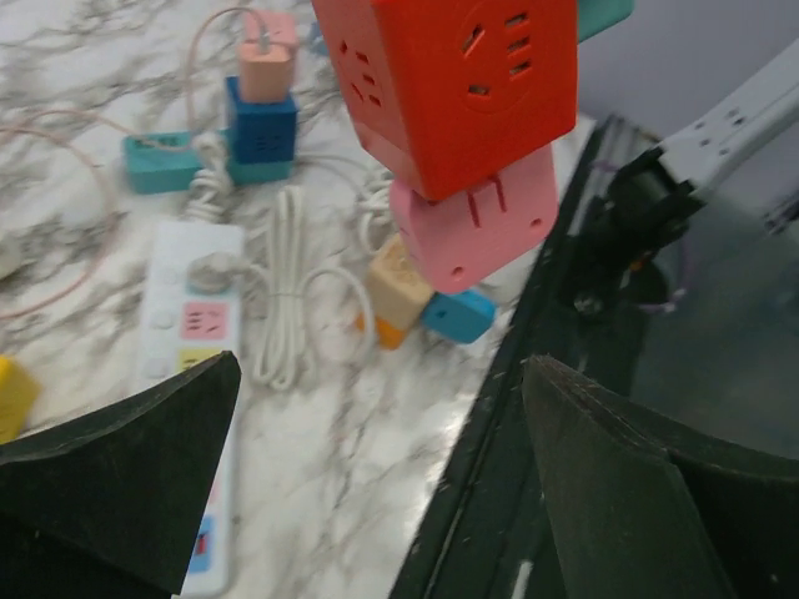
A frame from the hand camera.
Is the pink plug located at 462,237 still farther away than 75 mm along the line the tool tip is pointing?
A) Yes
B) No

B

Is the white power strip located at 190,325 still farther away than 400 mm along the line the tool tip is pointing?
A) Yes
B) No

B

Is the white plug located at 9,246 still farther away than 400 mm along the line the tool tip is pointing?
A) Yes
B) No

B

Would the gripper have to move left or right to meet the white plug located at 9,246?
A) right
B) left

B

